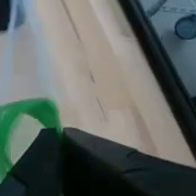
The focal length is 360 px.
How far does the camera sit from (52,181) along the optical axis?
70mm

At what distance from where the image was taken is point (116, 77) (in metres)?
0.452

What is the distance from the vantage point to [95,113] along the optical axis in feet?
1.329

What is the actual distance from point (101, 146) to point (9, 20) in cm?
6.8

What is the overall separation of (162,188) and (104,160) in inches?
0.77

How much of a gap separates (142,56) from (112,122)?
127 mm

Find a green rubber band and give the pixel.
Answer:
[20,135]

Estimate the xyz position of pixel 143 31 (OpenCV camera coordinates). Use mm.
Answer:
(59, -91, 506)

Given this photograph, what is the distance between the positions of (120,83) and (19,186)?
1.278 feet

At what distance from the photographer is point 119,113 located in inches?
16.78

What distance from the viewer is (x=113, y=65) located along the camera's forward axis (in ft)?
1.508

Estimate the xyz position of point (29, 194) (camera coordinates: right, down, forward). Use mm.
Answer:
(-12, 17, 64)

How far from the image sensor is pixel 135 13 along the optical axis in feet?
1.687

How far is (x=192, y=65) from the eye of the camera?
188.9 cm

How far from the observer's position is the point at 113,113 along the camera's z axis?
1.383ft
